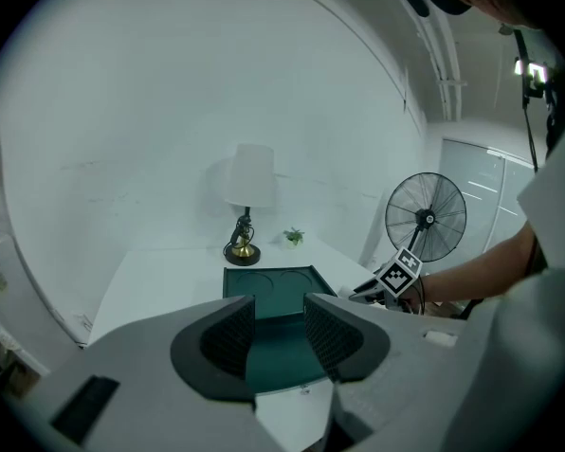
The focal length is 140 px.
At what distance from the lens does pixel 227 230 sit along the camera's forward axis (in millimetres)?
543

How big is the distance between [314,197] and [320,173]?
0.401 ft

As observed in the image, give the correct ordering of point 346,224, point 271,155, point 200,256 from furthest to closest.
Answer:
point 346,224, point 200,256, point 271,155

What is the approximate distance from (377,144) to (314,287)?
1.092 meters

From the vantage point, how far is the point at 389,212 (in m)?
1.098

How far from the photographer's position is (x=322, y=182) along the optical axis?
2.259 ft

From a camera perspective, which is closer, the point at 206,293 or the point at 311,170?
the point at 206,293

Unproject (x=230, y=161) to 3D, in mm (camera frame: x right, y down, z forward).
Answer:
(-179, -222, 452)

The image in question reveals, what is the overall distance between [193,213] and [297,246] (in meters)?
0.462

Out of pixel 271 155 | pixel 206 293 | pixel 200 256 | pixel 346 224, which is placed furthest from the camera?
pixel 346 224

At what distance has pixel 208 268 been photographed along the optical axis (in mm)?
440

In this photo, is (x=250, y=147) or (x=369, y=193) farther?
(x=369, y=193)

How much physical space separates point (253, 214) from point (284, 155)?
27.1 centimetres

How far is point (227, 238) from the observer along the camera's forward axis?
1.819 feet

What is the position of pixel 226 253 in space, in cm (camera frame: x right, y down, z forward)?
(-20.9, 10.3, 50.7)

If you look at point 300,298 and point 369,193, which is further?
point 369,193

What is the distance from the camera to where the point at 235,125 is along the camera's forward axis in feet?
1.354

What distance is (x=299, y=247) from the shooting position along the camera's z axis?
2.196 ft

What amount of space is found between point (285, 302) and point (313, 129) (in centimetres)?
67.0

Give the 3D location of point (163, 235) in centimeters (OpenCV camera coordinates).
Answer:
(-42.7, 3.7, 42.9)

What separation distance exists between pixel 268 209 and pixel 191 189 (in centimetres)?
30.4

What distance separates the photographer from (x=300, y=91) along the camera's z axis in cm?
46.1

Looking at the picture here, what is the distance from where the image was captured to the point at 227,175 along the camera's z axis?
467 millimetres
